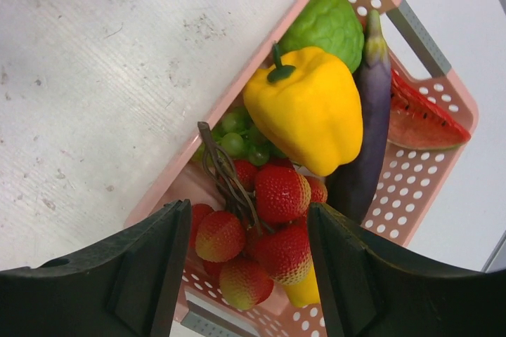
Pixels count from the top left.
Input: Looking from the gripper camera, is the green round fruit at (325, 27) or the basket at (417, 170) the one closer to the fingertips?
A: the green round fruit
B: the basket
Output: A
Input: Is the green round fruit at (325, 27) down or up from the eggplant at (352, 182), going by the image?
A: down
B: up
Output: B
Input: Is the eggplant at (352, 182) positioned to the right of the end effector?
A: Yes
B: No
Output: A
Input: Is a 18 cm forward movement of the gripper going to overshoot the eggplant at (352, 182) with the fingertips?
A: No
B: Yes
Output: B
